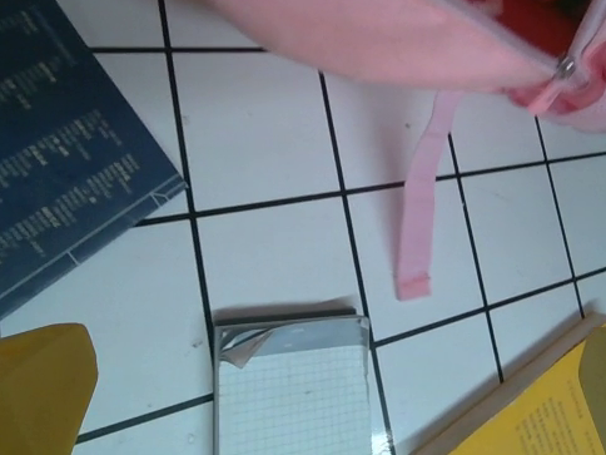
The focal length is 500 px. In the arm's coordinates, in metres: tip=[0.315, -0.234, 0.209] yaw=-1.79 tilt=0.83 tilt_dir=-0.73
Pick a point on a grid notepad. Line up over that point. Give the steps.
Grid notepad: at (296, 399)
Spot straight below the gripper: (162, 310)
Offset right in the picture ≈ 0.077 m
Offset up in the picture ≈ -0.051 m
Picture right, in the arm's axes = (cos(yaw), sin(yaw)) = (cos(-1.79), sin(-1.79)) = (-0.217, -0.976)
Picture up, in the arm's axes = (-sin(yaw), cos(yaw)) = (0.976, -0.217)
Move = offset right * picture right + offset up * picture up = 0.077 * (-0.217, -0.976) + (-0.051) * (0.976, -0.217) = (-0.066, -0.064) m
Target = tip + move = (0.315, -0.234) + (-0.066, -0.064) = (0.249, -0.298) m
Distance to move = sqrt((-0.066)^2 + (-0.064)^2) = 0.092 m
Lined up before the move (within 0.02 m)? 0.092 >= 0.02, so no
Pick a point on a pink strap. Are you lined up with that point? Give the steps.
Pink strap: at (415, 203)
Spot straight below the gripper: (162, 310)
Offset right in the picture ≈ 0.167 m
Offset up in the picture ≈ 0.071 m
Picture right, in the arm's axes = (cos(yaw), sin(yaw)) = (cos(-1.79), sin(-1.79)) = (-0.217, -0.976)
Picture up, in the arm's axes = (-sin(yaw), cos(yaw)) = (0.976, -0.217)
Move = offset right * picture right + offset up * picture up = 0.167 * (-0.217, -0.976) + 0.071 * (0.976, -0.217) = (0.033, -0.178) m
Target = tip + move = (0.315, -0.234) + (0.033, -0.178) = (0.348, -0.412) m
Distance to move = sqrt(0.033^2 + (-0.178)^2) = 0.181 m
Lined up (within 0.02 m)? 0.181 >= 0.02, so no
